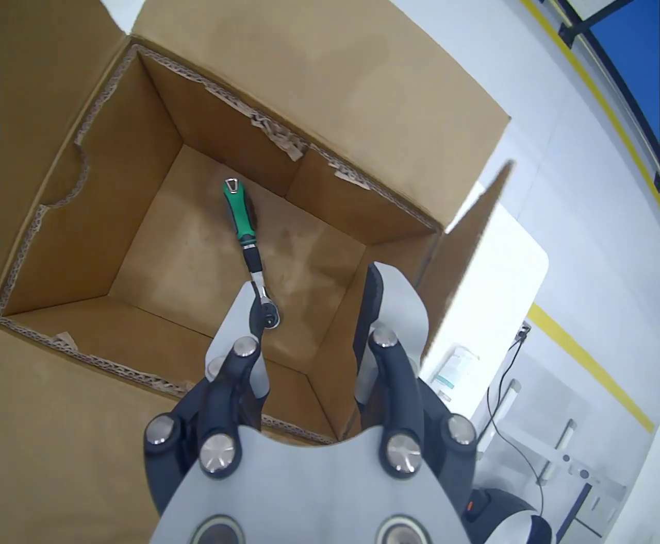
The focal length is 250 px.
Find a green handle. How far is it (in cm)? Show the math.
Position in the image: (234, 191)
Edge pixels: (231, 179), (250, 243)
Apparent span = sqrt((250 - 231)**2 + (243 - 179)**2) = 67 px
Physical span ~ 8.6 cm
Depth = focal length * physical span / apparent span = 250 * 8.6 / 67 = 32.1 cm
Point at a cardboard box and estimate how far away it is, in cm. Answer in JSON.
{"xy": [356, 135], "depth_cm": 21.8}
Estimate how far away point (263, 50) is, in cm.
19.4
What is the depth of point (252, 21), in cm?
19.0
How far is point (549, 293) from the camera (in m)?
1.385
